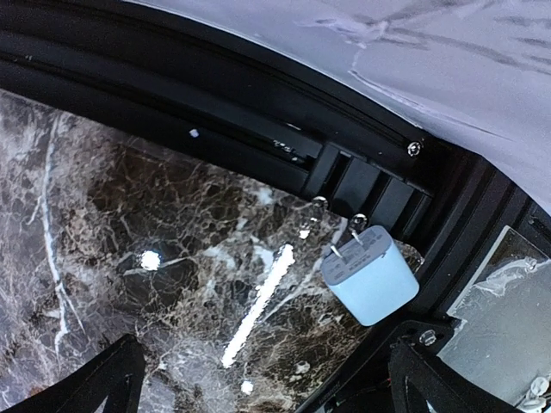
Operator: So how far away from us is the spot at pixel column 71, row 267 in this picture, in metres? Answer in a sentence.
Robot: It's roughly 0.160 metres from the lens.
Operator: Give the depth of the spot at pixel column 31, row 255 relative to the camera. Answer in metres. Answer in a sentence.
Robot: The depth is 0.155 metres.
Operator: the depth at the spot at pixel column 273, row 200, in metres? Tell me briefly.
Robot: Estimated at 0.152 metres.
Operator: Say the depth of the spot at pixel column 189, row 27. Answer in metres. Tell me briefly.
Robot: Approximately 0.154 metres.
Operator: From where this photo was taken, how far away is the spot at pixel column 281, row 77, in metres? Tell me briefly.
Robot: Depth: 0.175 metres.
Operator: 0.07 metres: is the spot at pixel column 243, row 26 farther than that from the camera? Yes or no?
Robot: Yes.
Operator: What is the distance between the camera and the spot at pixel column 306, row 158, in metres? Answer in a sentence.
Robot: I'd estimate 0.166 metres.
